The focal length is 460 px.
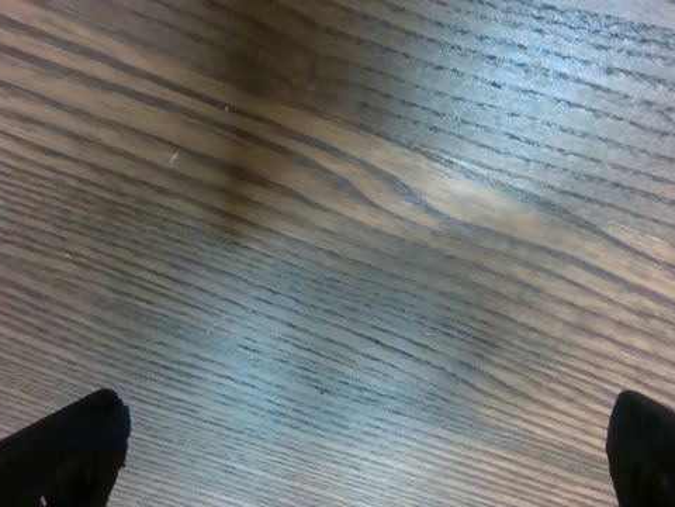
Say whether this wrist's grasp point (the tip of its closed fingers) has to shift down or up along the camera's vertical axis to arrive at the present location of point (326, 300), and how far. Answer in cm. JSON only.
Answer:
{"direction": "up", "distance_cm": 2.0}

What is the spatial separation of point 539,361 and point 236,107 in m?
0.114

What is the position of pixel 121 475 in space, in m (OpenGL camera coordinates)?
(-0.077, -0.079, -0.167)

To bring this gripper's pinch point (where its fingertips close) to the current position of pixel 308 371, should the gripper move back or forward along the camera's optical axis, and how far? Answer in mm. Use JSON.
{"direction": "forward", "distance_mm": 50}

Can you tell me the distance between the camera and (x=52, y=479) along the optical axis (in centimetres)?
7.7

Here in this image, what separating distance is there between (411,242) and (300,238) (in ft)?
0.103

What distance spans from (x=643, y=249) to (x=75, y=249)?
0.534 feet

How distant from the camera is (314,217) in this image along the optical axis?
5.02 inches

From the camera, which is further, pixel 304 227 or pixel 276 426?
pixel 276 426

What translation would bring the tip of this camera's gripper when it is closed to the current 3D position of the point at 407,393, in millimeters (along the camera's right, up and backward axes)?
(18, -11, -50)

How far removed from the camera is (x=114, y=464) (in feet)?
0.310

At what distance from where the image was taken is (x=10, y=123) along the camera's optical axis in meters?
0.125

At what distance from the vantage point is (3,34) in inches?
4.64

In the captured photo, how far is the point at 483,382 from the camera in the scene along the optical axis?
14.2 cm

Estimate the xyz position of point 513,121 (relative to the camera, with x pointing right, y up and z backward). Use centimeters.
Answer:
(4.5, 3.4, -11.4)

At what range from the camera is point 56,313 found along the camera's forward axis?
0.475 ft

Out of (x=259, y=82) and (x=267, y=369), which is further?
(x=267, y=369)

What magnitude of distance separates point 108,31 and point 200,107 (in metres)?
0.028

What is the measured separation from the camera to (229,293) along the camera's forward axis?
138 mm

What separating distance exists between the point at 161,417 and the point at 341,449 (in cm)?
6.2

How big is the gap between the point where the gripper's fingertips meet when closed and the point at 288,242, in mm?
54

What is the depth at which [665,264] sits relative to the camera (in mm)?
123

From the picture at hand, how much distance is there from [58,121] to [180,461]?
0.116 meters

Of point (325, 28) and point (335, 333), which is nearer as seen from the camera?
point (325, 28)

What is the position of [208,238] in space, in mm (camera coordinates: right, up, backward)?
(-36, 4, -132)
